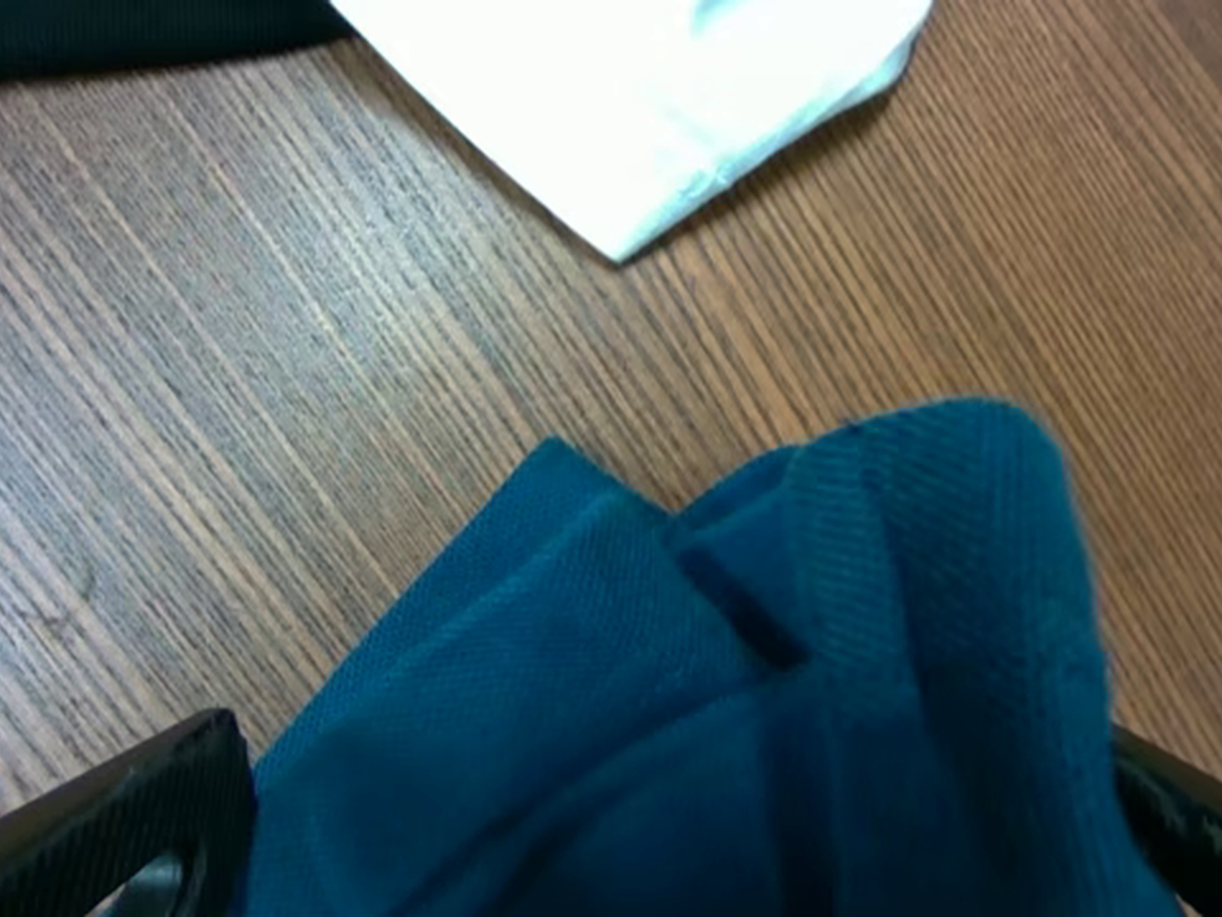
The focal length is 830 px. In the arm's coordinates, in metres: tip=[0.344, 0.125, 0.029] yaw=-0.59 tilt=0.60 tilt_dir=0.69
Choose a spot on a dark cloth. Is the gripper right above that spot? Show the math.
Dark cloth: at (34, 39)
Spot straight below the gripper: (606, 701)
Offset right in the image ≈ -0.088 m
Offset up in the image ≈ 0.100 m
Image right, in the arm's axes = (cos(yaw), sin(yaw)) = (cos(-0.59), sin(-0.59)) = (0.831, -0.556)
Image up, in the arm's axes = (-sin(yaw), cos(yaw)) = (0.556, 0.831)
Move = offset right × image right + offset up × image up = -0.088 × (0.831, -0.556) + 0.100 × (0.556, 0.831) = (-0.018, 0.132) m
New position = tip + move = (0.344, 0.125) + (-0.018, 0.132) = (0.326, 0.257) m
Distance to move = √((-0.018)² + 0.132²) = 0.133 m
Lined up (within 0.02 m)? 0.133 ≥ 0.02, so no
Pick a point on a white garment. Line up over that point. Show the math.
White garment: at (630, 100)
Spot straight below the gripper: (606, 701)
Offset right in the image ≈ 0.001 m
Offset up in the image ≈ 0.092 m
Image right, in the arm's axes = (cos(yaw), sin(yaw)) = (cos(-0.59), sin(-0.59)) = (0.831, -0.556)
Image up, in the arm's axes = (-sin(yaw), cos(yaw)) = (0.556, 0.831)
Move = offset right × image right + offset up × image up = 0.001 × (0.831, -0.556) + 0.092 × (0.556, 0.831) = (0.052, 0.076) m
New position = tip + move = (0.344, 0.125) + (0.052, 0.076) = (0.396, 0.201) m
Distance to move = √(0.052² + 0.076²) = 0.092 m
Already lined up (within 0.02 m)? 0.092 ≥ 0.02, so no
